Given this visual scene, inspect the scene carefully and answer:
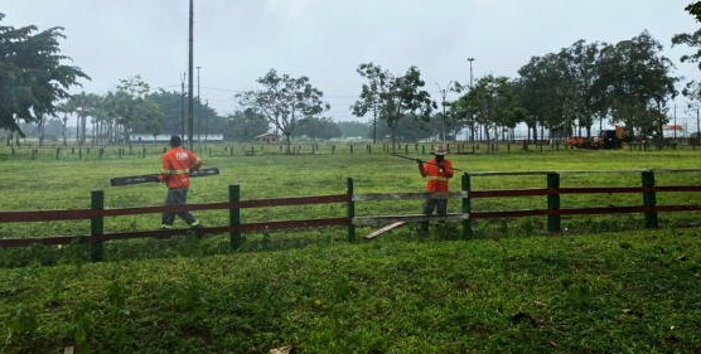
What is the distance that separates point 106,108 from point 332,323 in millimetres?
71059

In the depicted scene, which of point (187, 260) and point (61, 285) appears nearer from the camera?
point (61, 285)

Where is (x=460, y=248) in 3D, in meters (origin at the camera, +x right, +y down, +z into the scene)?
(1.60, 1.04, 7.41)

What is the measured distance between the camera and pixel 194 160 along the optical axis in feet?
31.5

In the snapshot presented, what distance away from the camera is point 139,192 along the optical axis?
16.1m

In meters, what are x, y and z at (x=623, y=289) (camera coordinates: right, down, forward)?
(2.88, 1.19, 5.40)

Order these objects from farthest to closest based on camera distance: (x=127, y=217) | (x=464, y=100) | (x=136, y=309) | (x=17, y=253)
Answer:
(x=464, y=100), (x=127, y=217), (x=17, y=253), (x=136, y=309)

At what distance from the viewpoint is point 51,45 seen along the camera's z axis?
122 ft

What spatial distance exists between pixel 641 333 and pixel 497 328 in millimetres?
1166

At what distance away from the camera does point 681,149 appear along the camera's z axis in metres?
52.2

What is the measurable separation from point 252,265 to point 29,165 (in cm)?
2855

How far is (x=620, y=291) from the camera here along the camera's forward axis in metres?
5.30

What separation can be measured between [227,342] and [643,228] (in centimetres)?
772

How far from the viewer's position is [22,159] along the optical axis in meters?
35.4

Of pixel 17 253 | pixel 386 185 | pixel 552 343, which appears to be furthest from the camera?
pixel 386 185

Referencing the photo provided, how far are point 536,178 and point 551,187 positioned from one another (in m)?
11.8

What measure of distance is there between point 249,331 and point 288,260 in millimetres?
2452

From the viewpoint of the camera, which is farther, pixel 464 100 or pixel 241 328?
pixel 464 100

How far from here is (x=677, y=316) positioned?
4564mm

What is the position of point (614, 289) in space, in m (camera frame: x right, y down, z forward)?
(2.78, 1.18, 5.38)

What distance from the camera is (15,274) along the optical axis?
6325 mm

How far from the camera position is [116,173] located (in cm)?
2465

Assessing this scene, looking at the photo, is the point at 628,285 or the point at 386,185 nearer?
the point at 628,285
